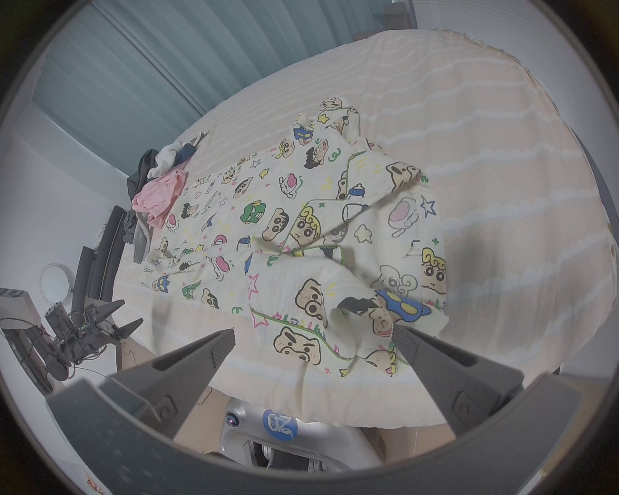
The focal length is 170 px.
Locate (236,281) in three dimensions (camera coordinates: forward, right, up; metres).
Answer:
(0.217, -0.101, -0.046)

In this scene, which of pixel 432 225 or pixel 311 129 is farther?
pixel 311 129

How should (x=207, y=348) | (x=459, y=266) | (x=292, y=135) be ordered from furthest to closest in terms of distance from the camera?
1. (x=292, y=135)
2. (x=459, y=266)
3. (x=207, y=348)

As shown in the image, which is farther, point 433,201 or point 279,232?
point 279,232

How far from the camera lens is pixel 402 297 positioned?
13.6 cm

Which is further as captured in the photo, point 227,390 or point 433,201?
point 227,390

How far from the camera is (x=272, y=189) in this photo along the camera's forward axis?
274 mm

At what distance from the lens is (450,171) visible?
0.520 feet

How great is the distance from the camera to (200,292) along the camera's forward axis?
22.6 cm

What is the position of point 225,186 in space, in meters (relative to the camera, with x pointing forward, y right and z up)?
(0.333, -0.185, 0.136)

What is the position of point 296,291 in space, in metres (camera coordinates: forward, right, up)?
(0.157, -0.012, -0.041)

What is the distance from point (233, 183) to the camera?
1.068 feet

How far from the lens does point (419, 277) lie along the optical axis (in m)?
0.15

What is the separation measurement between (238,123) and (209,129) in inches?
11.97

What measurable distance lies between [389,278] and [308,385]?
0.488ft

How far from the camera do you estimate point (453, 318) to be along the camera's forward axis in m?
0.12

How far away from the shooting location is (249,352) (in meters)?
0.19

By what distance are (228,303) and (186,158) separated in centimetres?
68.9

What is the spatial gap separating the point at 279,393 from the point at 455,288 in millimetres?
232

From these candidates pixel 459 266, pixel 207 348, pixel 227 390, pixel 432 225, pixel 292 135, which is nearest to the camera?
pixel 207 348

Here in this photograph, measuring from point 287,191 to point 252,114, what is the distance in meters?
0.48

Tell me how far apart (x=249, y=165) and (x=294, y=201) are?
0.18 m

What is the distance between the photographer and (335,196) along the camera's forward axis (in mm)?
204
